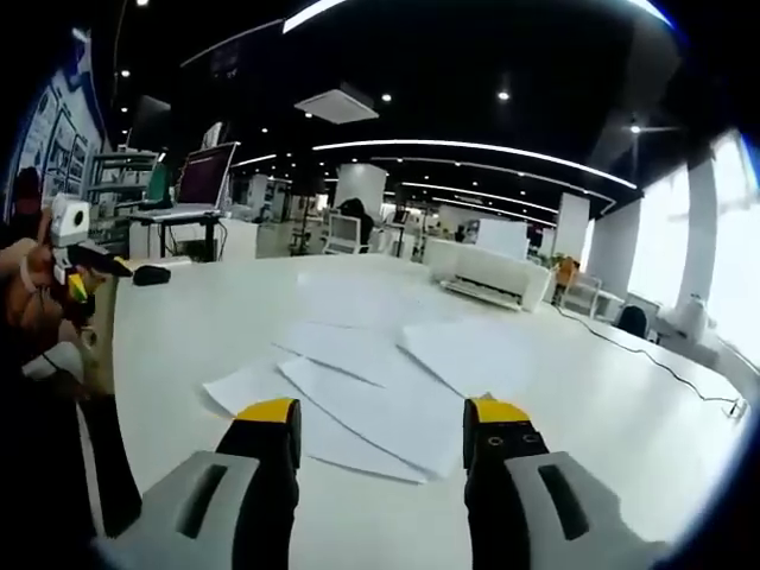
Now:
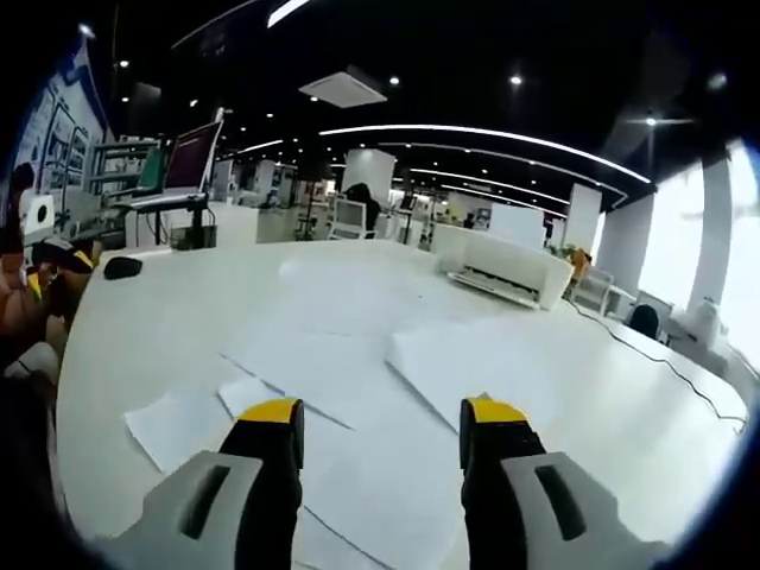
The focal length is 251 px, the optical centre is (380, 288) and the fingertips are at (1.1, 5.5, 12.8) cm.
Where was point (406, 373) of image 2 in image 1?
[415, 354]
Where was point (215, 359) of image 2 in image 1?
[264, 346]
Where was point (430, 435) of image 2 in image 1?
[436, 394]
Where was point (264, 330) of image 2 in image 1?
[297, 326]
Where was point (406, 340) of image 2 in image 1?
[412, 332]
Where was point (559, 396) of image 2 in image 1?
[536, 376]
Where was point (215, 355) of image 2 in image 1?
[265, 344]
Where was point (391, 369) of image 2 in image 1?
[402, 351]
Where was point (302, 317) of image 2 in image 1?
[324, 317]
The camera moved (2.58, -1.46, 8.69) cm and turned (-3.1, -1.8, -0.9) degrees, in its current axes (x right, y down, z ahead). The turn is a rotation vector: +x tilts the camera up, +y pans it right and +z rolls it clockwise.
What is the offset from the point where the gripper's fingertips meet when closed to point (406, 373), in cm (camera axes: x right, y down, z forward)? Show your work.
In image 1: (415, 354)
Lens distortion: small
With the camera's turn undone = (415, 354) rotated by (3.1, 1.8, 0.9) degrees = (422, 341)
Shift in y = 341 - 373 = -32 px
Pixels from centre = 341 - 288 = 53 px
Depth = (focal length * move down - pixels from centre * move ahead) / shift = (251 * (-1.46) - 53 * 8.69) / (-32) = (-366.46 - 460.57) / (-32) = -827.03 / (-32) = 25.8 cm
Right of the camera ≈ 2.8 cm
Down from the camera ≈ 9.1 cm
Offset = (right, down, depth) - fingertips = (2.8, 9.1, 25.8) - (1.1, 5.5, 12.8) = (1.7, 3.6, 13.0) cm
If I closed now, would that point be between the fingertips? no
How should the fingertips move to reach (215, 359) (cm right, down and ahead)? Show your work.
In image 1: (264, 346)
Lens distortion: too large to triangulate
Estimated depth ≈ 20.8 cm
Right of the camera ≈ -16.8 cm
Down from the camera ≈ 7.2 cm
Offset = (right, down, depth) - fingertips = (-16.8, 7.2, 20.8) - (1.1, 5.5, 12.8) = (-17.9, 1.7, 8.0) cm
If I closed now, would that point be between the fingertips? no
